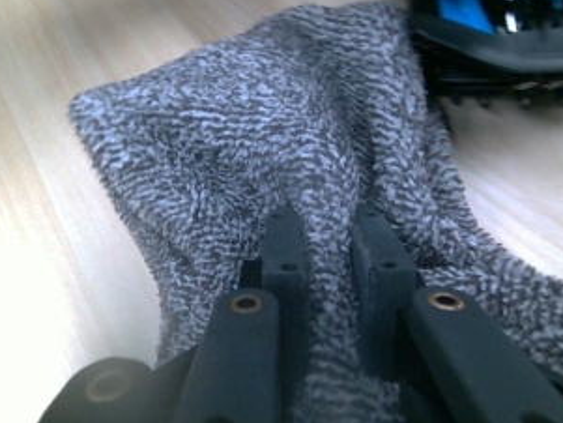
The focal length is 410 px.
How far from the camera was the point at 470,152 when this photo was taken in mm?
122

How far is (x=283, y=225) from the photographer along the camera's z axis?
0.291ft

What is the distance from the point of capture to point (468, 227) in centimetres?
9.2

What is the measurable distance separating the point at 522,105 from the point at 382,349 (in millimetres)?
93

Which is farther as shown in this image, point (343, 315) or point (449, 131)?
point (449, 131)

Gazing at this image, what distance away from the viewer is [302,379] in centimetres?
7.7

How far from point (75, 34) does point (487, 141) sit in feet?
0.582

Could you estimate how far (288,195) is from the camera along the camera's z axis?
98 millimetres

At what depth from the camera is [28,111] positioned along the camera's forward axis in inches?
6.75

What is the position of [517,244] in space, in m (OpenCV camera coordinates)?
(0.064, 0.009, 0.109)

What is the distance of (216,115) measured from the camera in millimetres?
109

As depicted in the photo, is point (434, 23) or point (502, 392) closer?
point (502, 392)

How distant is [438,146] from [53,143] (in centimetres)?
14.3

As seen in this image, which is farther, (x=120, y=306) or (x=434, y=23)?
(x=120, y=306)

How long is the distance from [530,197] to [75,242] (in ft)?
0.473

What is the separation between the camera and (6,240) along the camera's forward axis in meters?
0.147

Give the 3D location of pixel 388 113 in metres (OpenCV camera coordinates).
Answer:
(0.026, -0.024, 0.099)

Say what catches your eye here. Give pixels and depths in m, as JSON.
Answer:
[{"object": "grey terry cloth", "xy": [283, 131], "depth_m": 0.103}]
